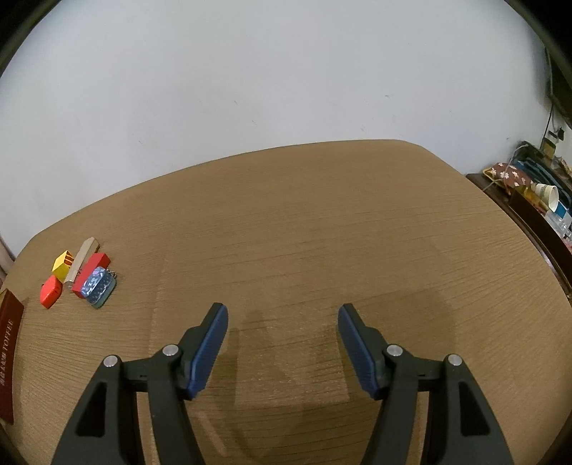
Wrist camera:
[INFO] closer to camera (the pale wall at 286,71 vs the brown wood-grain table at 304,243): The brown wood-grain table.
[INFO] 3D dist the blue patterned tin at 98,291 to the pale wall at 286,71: 46.2 centimeters.
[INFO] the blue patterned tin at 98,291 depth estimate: 17.8 centimeters.
